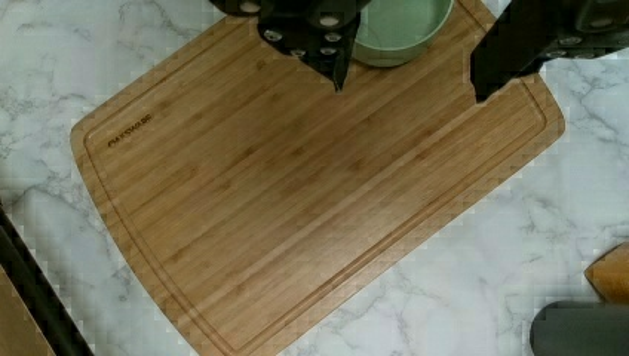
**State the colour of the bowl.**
The bowl is pale green.

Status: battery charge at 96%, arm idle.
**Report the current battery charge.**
The battery charge is 96%.

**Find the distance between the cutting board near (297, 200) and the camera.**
~43.5 centimetres

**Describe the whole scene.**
A wooden cutting board lies at an angle on a white and grey marbled surface, with a green bowl near its top edge. Black gripper parts reach in from the top of the view. Dark and brown objects are partly visible at the lower left and lower right corners.

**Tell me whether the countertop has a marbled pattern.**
Yes, it does.

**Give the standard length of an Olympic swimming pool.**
50 metres

